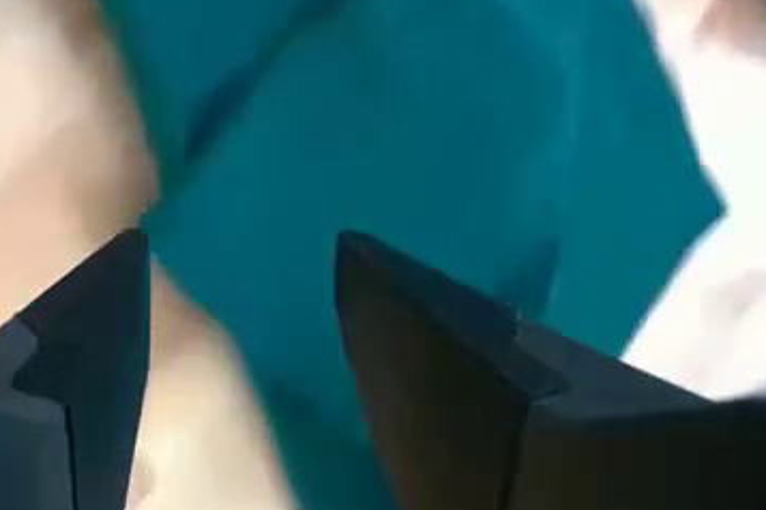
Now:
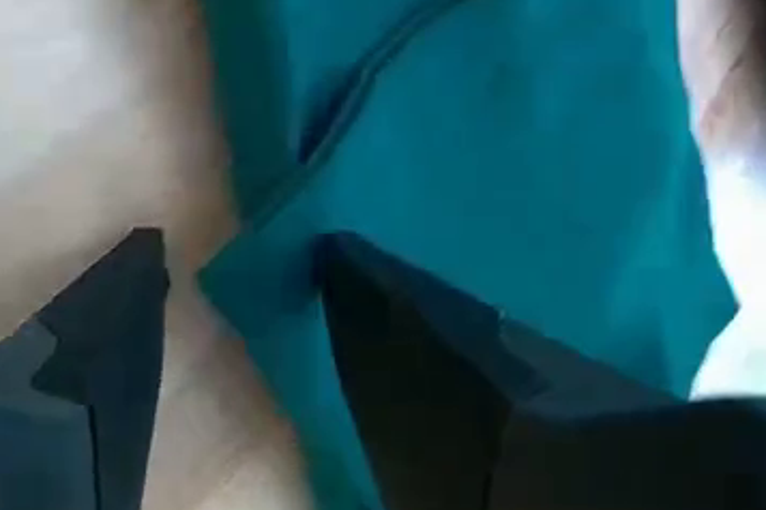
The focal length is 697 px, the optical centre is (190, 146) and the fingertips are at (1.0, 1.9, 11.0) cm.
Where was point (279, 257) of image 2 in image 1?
[197, 212]
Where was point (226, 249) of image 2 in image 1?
[152, 208]
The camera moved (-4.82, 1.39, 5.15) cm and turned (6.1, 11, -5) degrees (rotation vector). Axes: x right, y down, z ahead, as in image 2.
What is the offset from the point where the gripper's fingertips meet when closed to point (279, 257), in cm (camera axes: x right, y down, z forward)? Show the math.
Same point in image 1: (197, 212)
Lens distortion: small
Corrected for the turn = (197, 212) rotated by (-6.1, -11, 5) degrees = (51, 284)
Parallax in x = 51 - 279 = -228 px
Pixels from centre = 51 - 190 = -139 px
Depth = (focal length * move right - pixels from centre * move ahead) / parallax = (697 * (-4.82) - (-139) * 5.15) / (-228) = (-3359.54 - (-715.85)) / (-228) = -2643.69 / (-228) = 11.6 cm
Right of the camera = (x - centre x) * depth / focal length = (279 - 190) * 11.6 / 697 = 1.5 cm
Down from the camera = (y - centre y) * depth / focal length = (257 - 146) * 11.6 / 697 = 1.8 cm
From the fingertips = (right, down, depth) - fingertips = (1.5, 1.8, 11.6) - (1.0, 1.9, 11.0) = (0.5, -0.1, 0.6) cm
Between the fingers? maybe
